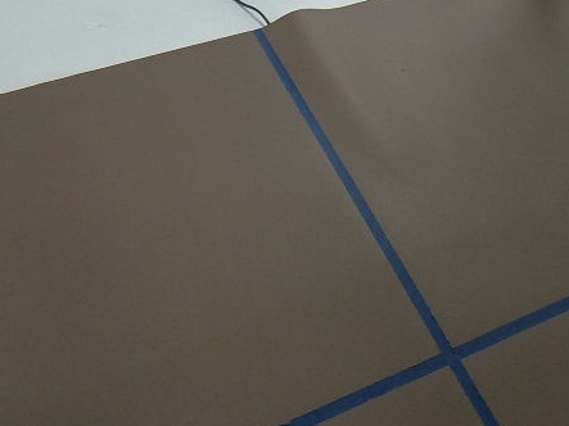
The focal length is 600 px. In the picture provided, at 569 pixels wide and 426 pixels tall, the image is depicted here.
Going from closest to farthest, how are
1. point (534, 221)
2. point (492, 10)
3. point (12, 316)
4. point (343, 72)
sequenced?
point (12, 316) < point (534, 221) < point (343, 72) < point (492, 10)

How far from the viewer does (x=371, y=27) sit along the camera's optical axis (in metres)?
0.657

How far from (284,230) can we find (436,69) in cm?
25.6

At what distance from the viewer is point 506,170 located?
554mm

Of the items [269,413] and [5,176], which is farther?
[5,176]

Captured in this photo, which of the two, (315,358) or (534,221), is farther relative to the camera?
(534,221)

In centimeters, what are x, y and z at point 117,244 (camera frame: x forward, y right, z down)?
(50.1, -13.9, 2.6)

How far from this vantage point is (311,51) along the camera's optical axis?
0.633m

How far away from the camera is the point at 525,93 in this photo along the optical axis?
609 mm

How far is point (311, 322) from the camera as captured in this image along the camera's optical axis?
0.468 meters

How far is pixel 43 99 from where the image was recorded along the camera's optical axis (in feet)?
1.926

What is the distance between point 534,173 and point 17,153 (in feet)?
1.570

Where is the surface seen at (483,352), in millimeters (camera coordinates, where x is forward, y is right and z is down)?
(458, 152, 106)

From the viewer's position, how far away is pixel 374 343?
0.460 meters

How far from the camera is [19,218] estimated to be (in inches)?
20.15

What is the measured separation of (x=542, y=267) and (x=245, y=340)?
0.254m

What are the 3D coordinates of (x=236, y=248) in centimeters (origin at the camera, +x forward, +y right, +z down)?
(50.1, -4.0, 2.9)

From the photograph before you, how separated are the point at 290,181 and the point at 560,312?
0.249 m

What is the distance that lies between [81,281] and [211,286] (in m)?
0.104

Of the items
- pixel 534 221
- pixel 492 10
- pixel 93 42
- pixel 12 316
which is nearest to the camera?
pixel 12 316

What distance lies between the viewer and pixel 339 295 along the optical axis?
1.576ft

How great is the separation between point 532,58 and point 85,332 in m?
0.524

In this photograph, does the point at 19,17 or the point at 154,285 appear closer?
the point at 154,285
